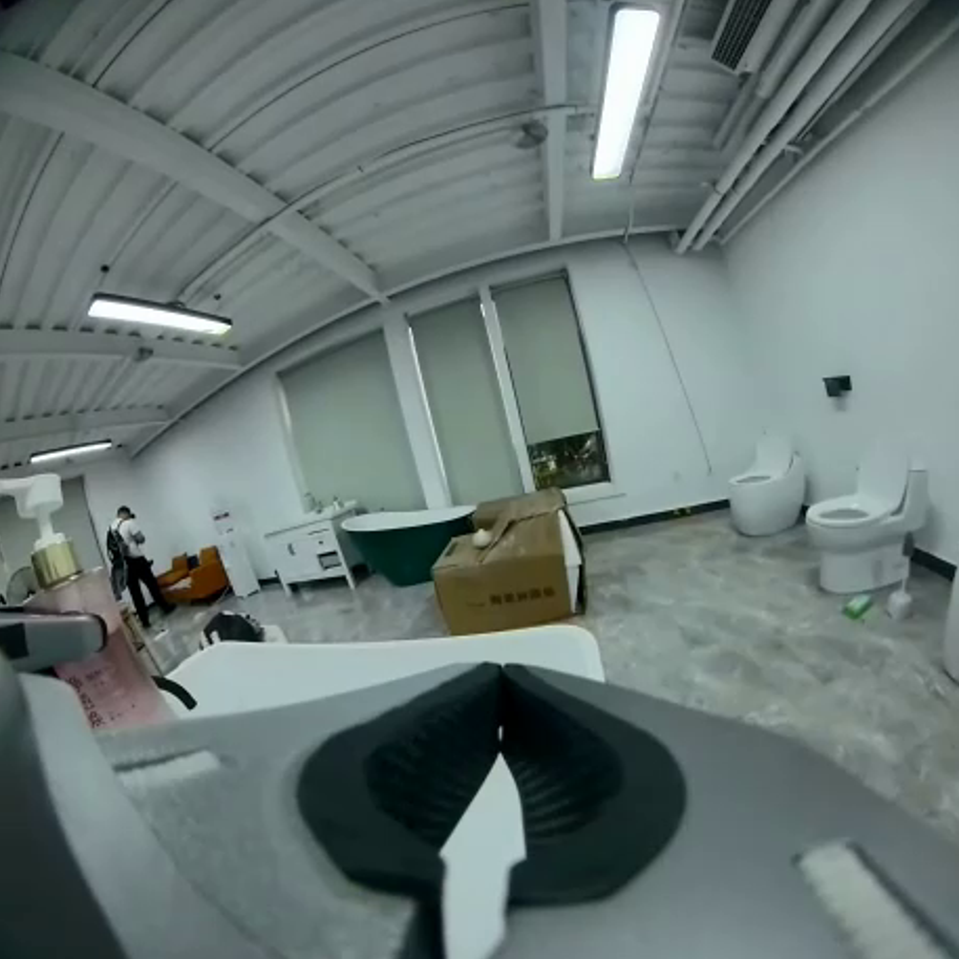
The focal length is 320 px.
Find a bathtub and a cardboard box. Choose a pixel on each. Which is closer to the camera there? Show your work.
Bathtub: at (408, 550), depth: about 263.3 cm
Cardboard box: at (506, 573), depth: about 165.8 cm
Depths: 165.8 < 263.3
Closer: cardboard box
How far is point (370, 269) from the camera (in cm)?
241.2
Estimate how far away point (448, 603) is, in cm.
174.7
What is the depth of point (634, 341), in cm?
265.1
